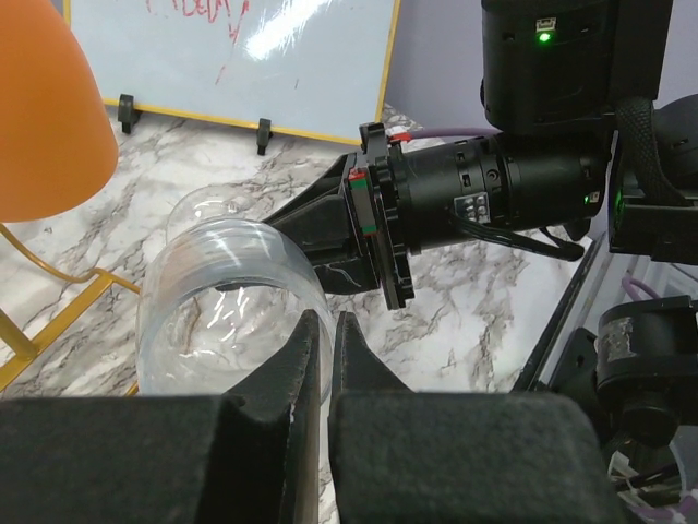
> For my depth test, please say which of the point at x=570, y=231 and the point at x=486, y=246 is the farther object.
point at x=486, y=246
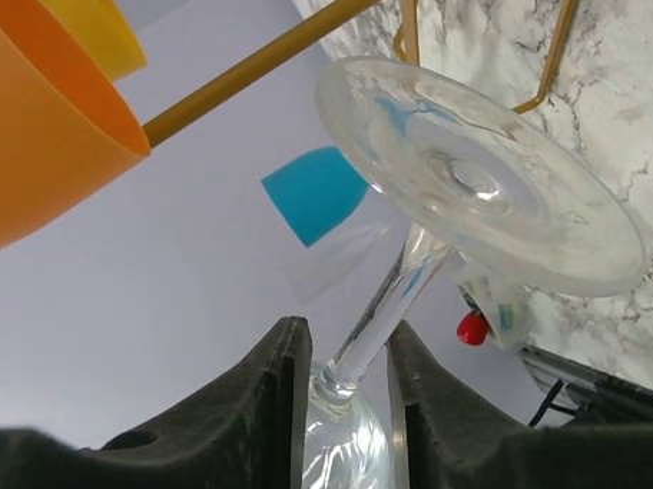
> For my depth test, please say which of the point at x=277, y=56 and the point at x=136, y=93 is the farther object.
point at x=136, y=93
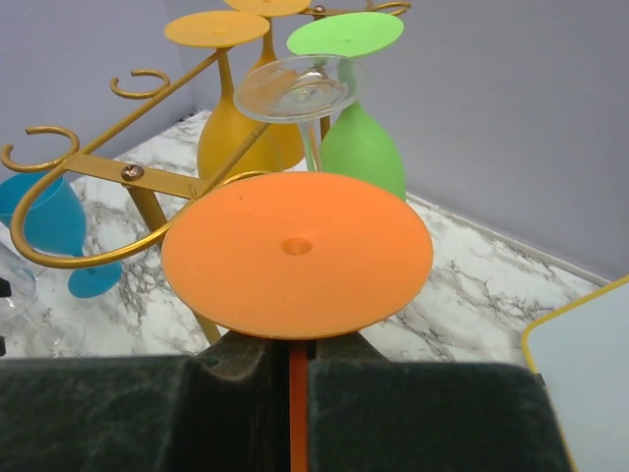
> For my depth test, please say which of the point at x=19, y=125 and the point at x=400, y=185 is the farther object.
point at x=19, y=125
